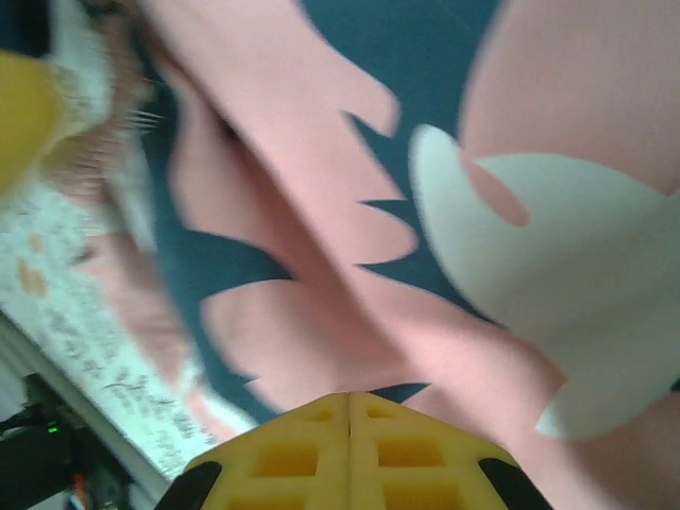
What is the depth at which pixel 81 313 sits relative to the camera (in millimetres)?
334

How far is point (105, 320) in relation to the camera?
30.8 cm

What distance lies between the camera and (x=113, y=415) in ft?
1.068

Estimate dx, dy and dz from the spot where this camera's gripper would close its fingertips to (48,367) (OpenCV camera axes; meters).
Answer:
(-0.290, 0.075, 0.309)

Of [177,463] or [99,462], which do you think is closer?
[177,463]

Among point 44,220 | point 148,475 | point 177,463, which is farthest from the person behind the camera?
point 44,220

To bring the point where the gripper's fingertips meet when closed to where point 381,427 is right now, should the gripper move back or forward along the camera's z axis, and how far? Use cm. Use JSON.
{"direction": "back", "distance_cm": 2.0}

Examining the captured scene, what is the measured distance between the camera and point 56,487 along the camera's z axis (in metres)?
0.355

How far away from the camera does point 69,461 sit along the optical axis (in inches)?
14.22

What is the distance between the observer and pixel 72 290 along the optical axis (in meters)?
0.338

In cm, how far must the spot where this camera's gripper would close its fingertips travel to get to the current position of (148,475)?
28.8

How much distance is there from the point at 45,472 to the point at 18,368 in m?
0.167

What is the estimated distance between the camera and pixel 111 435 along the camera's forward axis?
335 mm

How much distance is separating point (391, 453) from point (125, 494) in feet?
1.145

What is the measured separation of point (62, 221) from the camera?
0.330 metres

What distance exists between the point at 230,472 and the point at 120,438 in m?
0.331

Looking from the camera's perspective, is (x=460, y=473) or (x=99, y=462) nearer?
(x=460, y=473)

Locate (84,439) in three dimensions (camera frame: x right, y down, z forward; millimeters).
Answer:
(-222, 159, 353)

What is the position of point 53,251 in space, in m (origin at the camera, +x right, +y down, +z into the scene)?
(-0.248, -0.003, 0.351)

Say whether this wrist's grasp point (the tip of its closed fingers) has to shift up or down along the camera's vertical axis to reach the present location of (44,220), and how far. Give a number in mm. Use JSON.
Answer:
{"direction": "up", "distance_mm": 65}

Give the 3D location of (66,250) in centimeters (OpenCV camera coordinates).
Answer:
(-22.4, -0.4, 33.3)

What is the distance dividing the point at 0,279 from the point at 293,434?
1.764ft

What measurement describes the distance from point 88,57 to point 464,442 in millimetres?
313

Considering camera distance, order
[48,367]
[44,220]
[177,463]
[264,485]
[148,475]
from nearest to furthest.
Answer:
[264,485], [177,463], [148,475], [44,220], [48,367]

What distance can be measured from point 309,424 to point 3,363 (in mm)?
584

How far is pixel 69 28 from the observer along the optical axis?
0.275 meters

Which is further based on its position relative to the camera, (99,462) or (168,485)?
(99,462)
